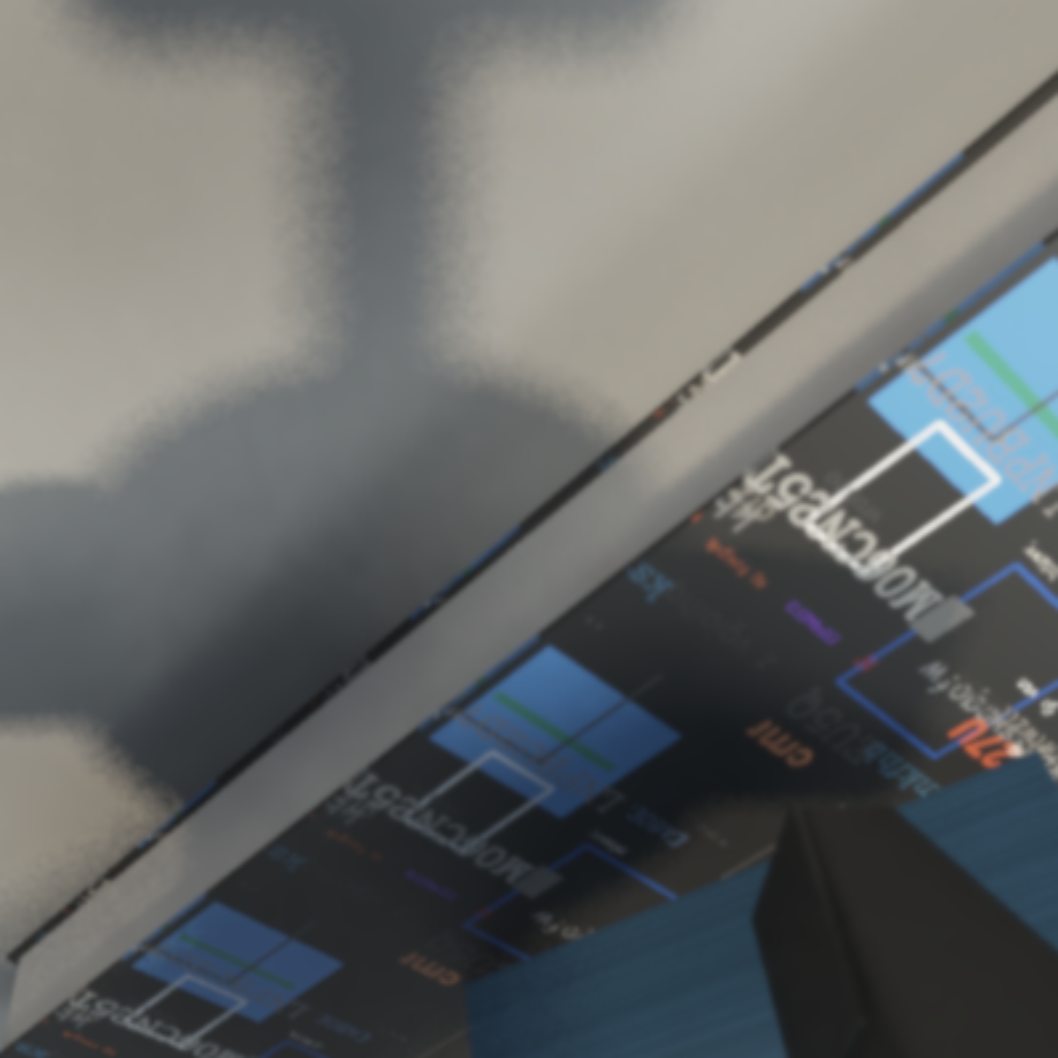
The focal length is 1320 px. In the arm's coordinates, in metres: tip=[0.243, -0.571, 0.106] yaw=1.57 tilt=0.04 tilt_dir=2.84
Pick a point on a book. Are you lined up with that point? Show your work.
Book: at (719, 661)
Spot straight below the gripper: (355, 424)
Gap right in the picture ~ 0.040 m
Gap up in the picture ~ -0.018 m
Picture right, in the arm's axes = (cos(yaw), sin(yaw)) = (cos(1.57), sin(1.57)) = (0.001, 1.000)
Picture up, in the arm's axes = (-sin(yaw), cos(yaw)) = (-1.000, 0.001)
Move = gap right * picture right + gap up * picture up = 0.040 * (0.001, 1.000) + (-0.018) * (-1.000, 0.001) = (0.018, 0.040) m
Goal = tip + move = (0.243, -0.571) + (0.018, 0.040) = (0.261, -0.531) m
Length of the move = sqrt(0.018**2 + 0.040**2) = 0.044 m
Lined up (within 0.02 m)? 0.044 >= 0.02, so no
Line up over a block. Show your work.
Block: at (688, 1051)
Spot straight below the gripper: (355, 424)
Gap right in the picture ~ 0.039 m
Gap up in the picture ~ -0.064 m
Picture right, in the arm's axes = (cos(yaw), sin(yaw)) = (cos(1.57), sin(1.57)) = (0.001, 1.000)
Picture up, in the arm's axes = (-sin(yaw), cos(yaw)) = (-1.000, 0.001)
Move = gap right * picture right + gap up * picture up = 0.039 * (0.001, 1.000) + (-0.064) * (-1.000, 0.001) = (0.064, 0.039) m
Goal = tip + move = (0.243, -0.571) + (0.064, 0.039) = (0.307, -0.532) m
Length of the move = sqrt(0.064**2 + 0.039**2) = 0.075 m
Lined up before the move (within 0.02 m)? 0.075 >= 0.02, so no
